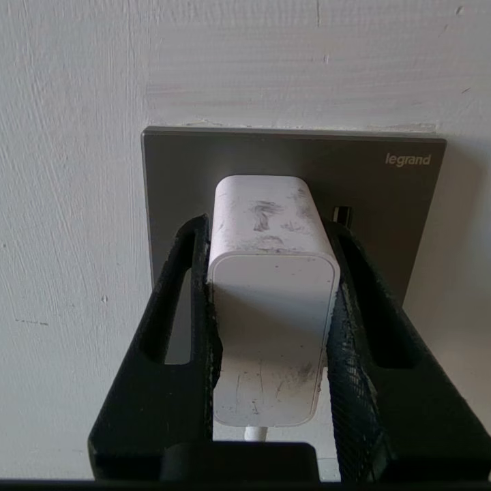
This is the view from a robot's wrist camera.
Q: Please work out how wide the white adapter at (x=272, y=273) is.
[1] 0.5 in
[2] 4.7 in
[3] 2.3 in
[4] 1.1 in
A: [4] 1.1 in
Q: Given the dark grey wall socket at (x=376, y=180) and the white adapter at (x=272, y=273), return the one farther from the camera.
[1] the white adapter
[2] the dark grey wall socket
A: [2] the dark grey wall socket
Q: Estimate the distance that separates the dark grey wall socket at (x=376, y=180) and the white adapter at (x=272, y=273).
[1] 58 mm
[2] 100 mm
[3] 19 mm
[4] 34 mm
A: [1] 58 mm
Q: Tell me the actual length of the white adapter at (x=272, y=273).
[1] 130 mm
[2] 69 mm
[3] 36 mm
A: [2] 69 mm
